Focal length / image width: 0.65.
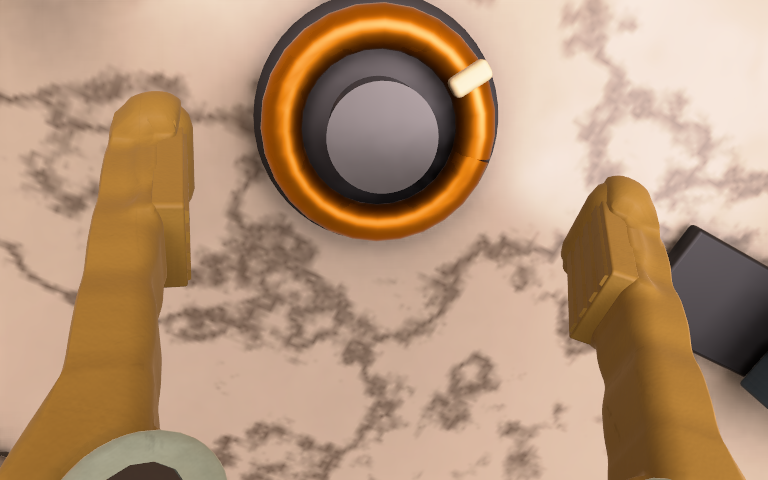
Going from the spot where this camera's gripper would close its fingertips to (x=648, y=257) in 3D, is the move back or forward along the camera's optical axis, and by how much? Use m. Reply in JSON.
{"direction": "back", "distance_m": 0.022}

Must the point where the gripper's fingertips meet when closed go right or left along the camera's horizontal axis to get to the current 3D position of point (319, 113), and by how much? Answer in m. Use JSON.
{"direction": "left", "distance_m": 0.026}

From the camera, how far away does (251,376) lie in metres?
0.232

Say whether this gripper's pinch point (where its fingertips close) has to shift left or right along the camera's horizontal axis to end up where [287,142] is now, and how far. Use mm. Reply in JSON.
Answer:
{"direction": "left", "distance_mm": 35}

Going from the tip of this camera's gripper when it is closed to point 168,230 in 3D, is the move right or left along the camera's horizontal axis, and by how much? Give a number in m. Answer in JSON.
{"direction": "left", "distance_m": 0.043}

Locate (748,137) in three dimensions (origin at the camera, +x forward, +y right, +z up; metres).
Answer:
(0.207, 0.149, 0.042)

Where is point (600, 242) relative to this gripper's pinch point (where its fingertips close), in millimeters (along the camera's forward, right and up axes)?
(-19, 47, -16)

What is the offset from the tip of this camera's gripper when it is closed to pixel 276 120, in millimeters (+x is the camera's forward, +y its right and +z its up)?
(32, -38, 24)

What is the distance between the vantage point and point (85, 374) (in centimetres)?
6.5

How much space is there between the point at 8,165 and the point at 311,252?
0.117 metres

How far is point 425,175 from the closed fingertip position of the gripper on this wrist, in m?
0.059

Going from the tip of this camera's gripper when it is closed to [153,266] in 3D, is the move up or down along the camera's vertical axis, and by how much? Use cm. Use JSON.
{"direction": "down", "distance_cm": 2.0}

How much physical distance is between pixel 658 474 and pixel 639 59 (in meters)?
0.167

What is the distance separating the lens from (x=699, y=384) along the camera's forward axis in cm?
8.6

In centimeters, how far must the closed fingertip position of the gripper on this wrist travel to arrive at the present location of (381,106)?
3.6

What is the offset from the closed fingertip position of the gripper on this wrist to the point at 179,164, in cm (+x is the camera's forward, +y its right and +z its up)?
(-3.2, -4.4, 0.0)

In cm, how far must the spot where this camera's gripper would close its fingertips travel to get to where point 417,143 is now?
3.4

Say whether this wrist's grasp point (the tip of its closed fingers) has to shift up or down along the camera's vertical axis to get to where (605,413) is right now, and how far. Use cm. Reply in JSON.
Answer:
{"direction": "down", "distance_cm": 4.8}

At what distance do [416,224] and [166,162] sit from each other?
0.327 ft

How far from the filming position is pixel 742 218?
0.221 metres
